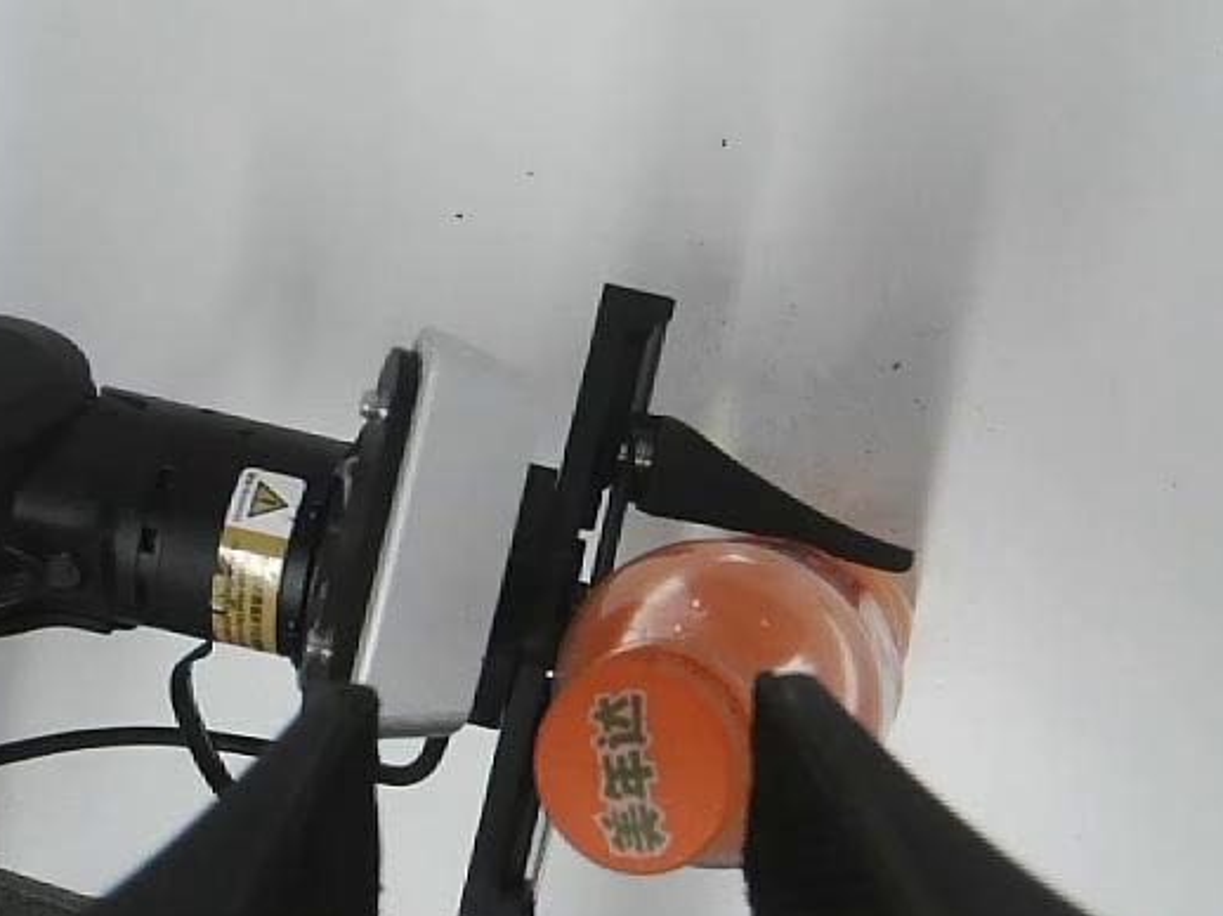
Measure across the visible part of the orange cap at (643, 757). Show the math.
Actual span ≈ 3.1 cm
Opposite edges: (643, 648), (643, 872)
Span in the image = 872 - 648 = 224 px
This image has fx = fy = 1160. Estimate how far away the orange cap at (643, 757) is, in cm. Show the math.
Depth = focal length × actual span / span in the image = 1160 × 3.1 / 224 = 16.1 cm
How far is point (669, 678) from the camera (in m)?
0.161
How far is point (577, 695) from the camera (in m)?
0.162
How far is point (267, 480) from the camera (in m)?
0.268
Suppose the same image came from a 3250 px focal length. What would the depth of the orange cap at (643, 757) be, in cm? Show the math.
Depth = focal length × actual span / span in the image = 3250 × 3.1 / 224 = 45.0 cm
